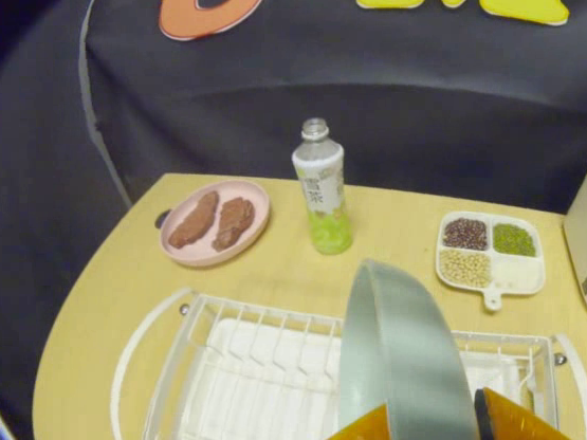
Estimate depth: the spot at (539, 300). In centimetres, please.
34 centimeters
i need the depth for the spot at (364, 224)
In centimetres, please.
52 centimeters
For this image, determine the depth of the spot at (574, 237). In centimetres, please.
37 centimeters
